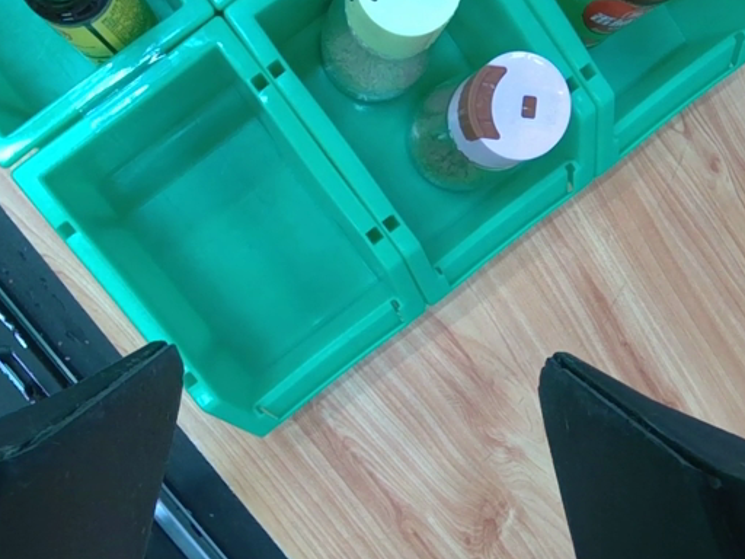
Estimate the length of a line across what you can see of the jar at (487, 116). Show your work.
Actual size ≈ 4.3 cm
Endpoints: (468, 78), (512, 166)
Size in the image = √((512 - 468)² + (166 - 78)²) = 98 px
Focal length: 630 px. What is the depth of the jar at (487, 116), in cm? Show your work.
Distance = focal length · actual size / size in the image = 630 · 4.3 / 98 = 27.6 cm
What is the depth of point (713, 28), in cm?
36.1
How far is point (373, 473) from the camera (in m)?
0.395
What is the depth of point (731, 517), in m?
0.071
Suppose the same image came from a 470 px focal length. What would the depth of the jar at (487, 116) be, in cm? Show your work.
Distance = focal length · actual size / size in the image = 470 · 4.3 / 98 = 20.6 cm
